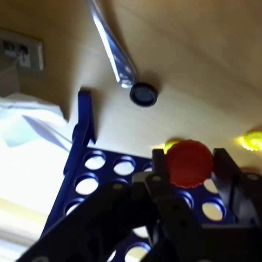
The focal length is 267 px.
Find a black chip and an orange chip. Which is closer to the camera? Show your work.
Black chip: pixel (144, 94), depth ≈ 29.7 cm
Orange chip: pixel (190, 163), depth ≈ 16.9 cm
Compare the depths: 16.9 < 29.7
Answer: orange chip
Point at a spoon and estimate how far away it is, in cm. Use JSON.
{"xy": [118, 55], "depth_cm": 26.5}
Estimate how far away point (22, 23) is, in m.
0.264
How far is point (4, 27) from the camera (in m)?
0.271
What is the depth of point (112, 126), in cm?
36.2
